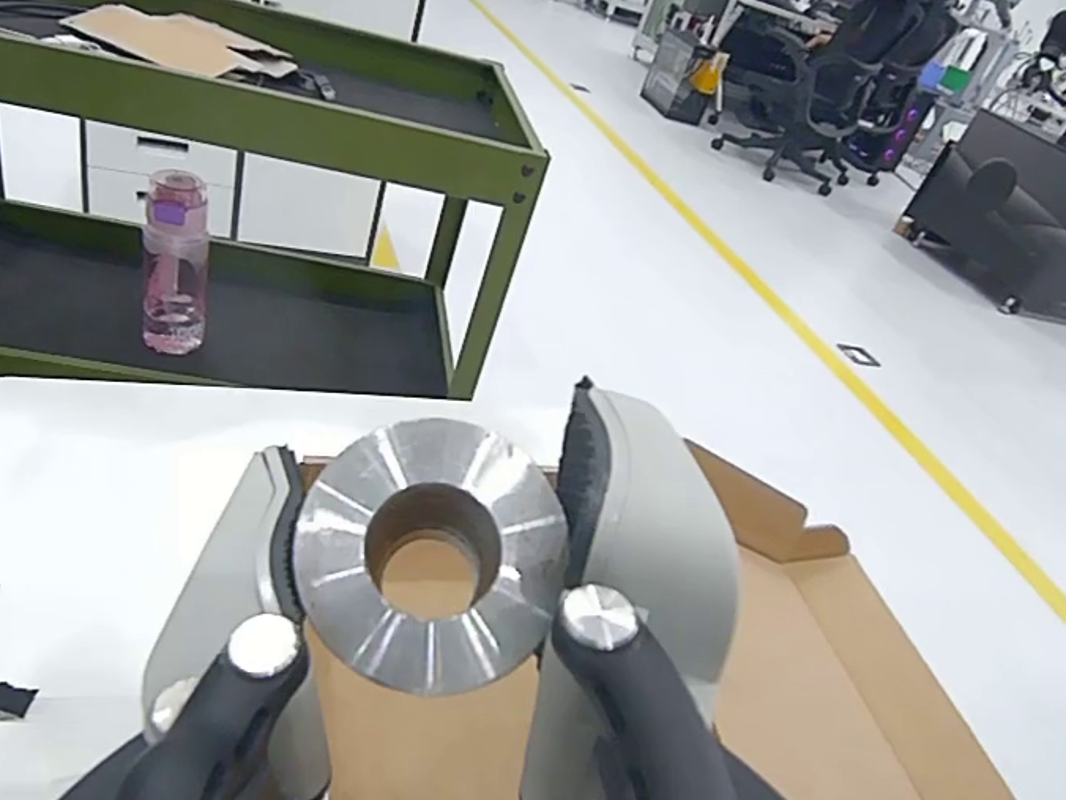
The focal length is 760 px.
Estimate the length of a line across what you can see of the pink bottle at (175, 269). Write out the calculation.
Physical size ≈ 22.4 cm
Endpoints: (175, 171), (175, 354)
Size in the image = 354 - 171 = 183 px
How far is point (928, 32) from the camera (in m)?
3.77
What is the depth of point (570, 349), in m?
2.04
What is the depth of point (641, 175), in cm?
332.9
